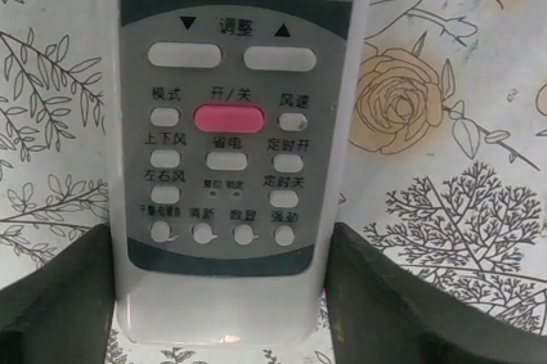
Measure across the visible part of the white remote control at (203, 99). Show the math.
Real size ≈ 4.9 cm
Opposite edges: (111, 99), (352, 99)
Size in the image = 352 - 111 = 241 px
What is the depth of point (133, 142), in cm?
11.7
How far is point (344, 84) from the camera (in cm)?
11.3
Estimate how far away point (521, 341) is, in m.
0.072
